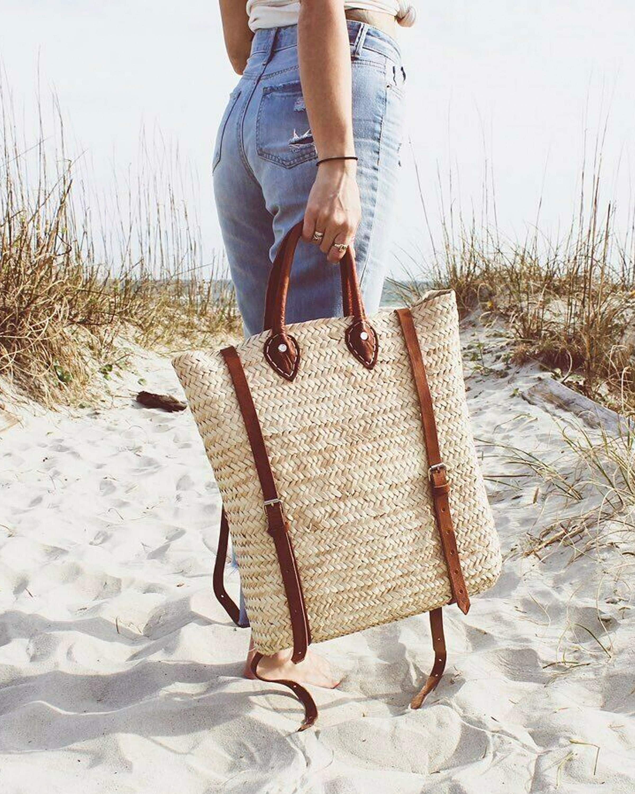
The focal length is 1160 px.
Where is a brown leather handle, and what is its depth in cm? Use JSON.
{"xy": [278, 306], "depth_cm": 149.4}
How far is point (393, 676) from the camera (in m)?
1.778
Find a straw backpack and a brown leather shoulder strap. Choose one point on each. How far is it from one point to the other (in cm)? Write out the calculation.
Straw backpack: at (344, 470), depth ≈ 151.7 cm
Brown leather shoulder strap: at (271, 506), depth ≈ 149.4 cm
Gap across the image ≈ 10.5 cm
Depth gap = 151.7 - 149.4 = 2.3 cm
Total distance = √(gap across the image² + depth gap²) = √(10.5² + 2.3²) = 10.7 cm
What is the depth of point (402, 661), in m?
1.812
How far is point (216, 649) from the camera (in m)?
1.883
